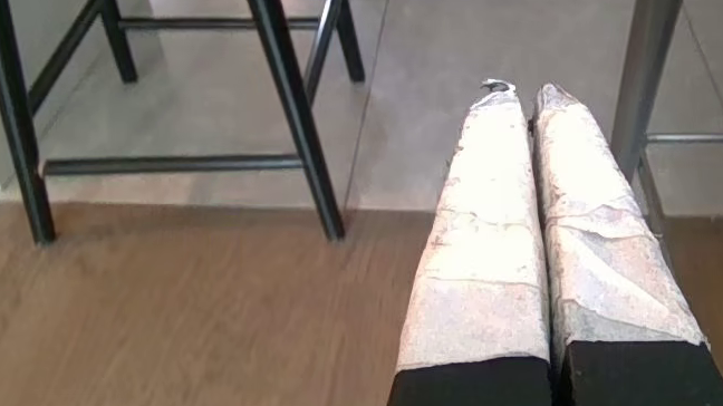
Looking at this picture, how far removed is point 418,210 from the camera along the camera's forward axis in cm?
105.7

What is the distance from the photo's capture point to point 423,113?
3.975 ft

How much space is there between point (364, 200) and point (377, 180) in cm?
4.6

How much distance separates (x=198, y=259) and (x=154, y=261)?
2.26 inches

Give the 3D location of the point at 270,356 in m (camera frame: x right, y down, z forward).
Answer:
(-0.103, 0.182, 0.906)

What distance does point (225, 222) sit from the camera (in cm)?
106.9

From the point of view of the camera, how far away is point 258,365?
900mm

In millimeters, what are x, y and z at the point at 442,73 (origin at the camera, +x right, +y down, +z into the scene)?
(149, -234, 1287)

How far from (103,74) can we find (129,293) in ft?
1.718

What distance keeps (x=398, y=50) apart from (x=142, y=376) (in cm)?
73.5

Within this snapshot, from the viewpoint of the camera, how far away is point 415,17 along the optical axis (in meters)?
1.433

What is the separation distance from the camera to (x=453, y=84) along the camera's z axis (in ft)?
4.140

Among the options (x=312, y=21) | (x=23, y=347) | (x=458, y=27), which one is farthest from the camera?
(x=458, y=27)

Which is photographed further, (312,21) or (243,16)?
(243,16)

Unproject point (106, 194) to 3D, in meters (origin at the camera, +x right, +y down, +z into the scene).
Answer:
(-0.368, -0.015, 1.131)

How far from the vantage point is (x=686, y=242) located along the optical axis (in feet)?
3.152

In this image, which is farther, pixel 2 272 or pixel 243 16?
pixel 243 16

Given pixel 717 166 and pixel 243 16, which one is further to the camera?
pixel 243 16

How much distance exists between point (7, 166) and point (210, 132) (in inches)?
11.53

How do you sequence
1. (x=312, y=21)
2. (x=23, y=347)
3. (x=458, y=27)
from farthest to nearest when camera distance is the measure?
(x=458, y=27)
(x=312, y=21)
(x=23, y=347)

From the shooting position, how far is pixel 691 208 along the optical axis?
1002 mm

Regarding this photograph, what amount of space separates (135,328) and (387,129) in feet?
1.572

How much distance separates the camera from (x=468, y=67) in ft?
4.241
